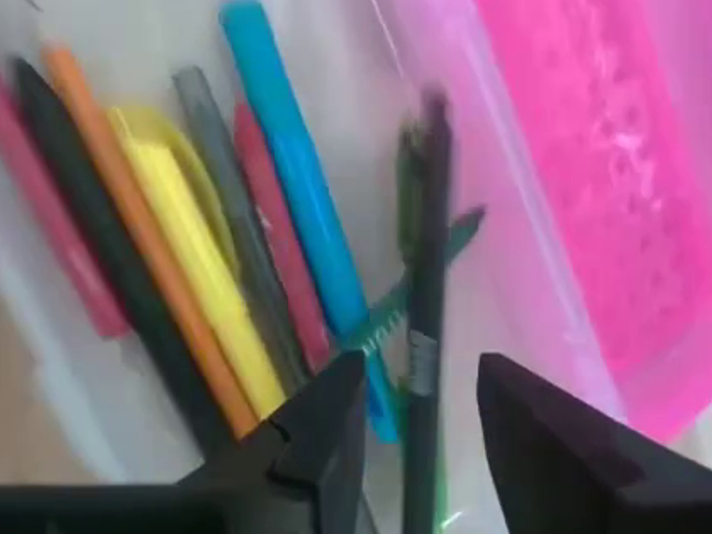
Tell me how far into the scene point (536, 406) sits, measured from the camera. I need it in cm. Around 8 centimetres.
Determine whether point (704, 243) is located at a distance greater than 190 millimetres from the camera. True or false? true
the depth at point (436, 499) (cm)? Around 17 centimetres.
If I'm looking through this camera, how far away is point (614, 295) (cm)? That's 22 centimetres.
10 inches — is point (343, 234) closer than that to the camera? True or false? true
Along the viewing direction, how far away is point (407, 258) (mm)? Around 174 millimetres.
